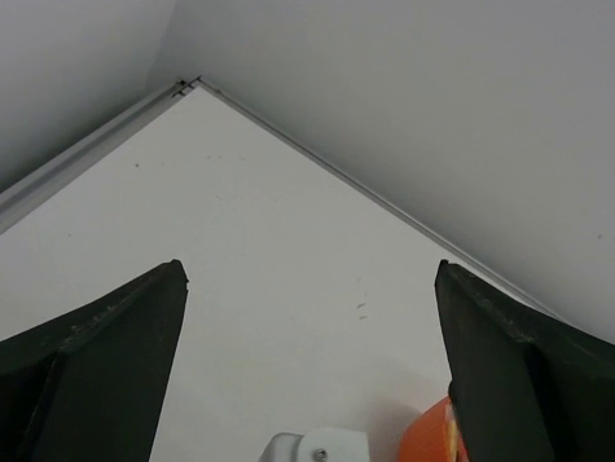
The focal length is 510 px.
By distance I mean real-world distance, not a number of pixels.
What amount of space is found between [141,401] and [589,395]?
0.094m

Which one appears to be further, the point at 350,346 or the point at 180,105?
the point at 180,105

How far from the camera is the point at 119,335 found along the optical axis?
0.107 metres

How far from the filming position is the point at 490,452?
0.102 metres

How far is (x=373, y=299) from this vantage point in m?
0.645

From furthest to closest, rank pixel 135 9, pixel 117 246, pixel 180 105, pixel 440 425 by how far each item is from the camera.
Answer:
pixel 180 105
pixel 135 9
pixel 117 246
pixel 440 425

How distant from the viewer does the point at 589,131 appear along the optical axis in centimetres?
70.3

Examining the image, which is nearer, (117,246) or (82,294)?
(82,294)

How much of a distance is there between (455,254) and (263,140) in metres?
0.352

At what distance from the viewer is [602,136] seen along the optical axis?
0.702 m

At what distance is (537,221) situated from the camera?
31.76 inches

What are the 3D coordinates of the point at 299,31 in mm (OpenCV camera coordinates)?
(-11, -296, 742)

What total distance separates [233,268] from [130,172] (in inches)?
6.46

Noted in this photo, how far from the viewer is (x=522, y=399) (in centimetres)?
8.5

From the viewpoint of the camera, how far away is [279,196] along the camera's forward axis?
2.265ft

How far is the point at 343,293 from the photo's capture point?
62.9 cm

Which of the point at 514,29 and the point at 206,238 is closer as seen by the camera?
the point at 206,238

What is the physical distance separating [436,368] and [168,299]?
54.1 centimetres

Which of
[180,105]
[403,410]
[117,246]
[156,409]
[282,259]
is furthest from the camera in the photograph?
[180,105]

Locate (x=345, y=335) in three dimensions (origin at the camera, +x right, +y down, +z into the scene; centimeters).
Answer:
(4.3, 11.9, 58.4)

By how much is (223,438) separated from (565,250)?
64.4 cm

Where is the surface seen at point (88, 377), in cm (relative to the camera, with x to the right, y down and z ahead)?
(-3.9, 2.6, 9.4)

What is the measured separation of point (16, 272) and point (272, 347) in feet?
0.803
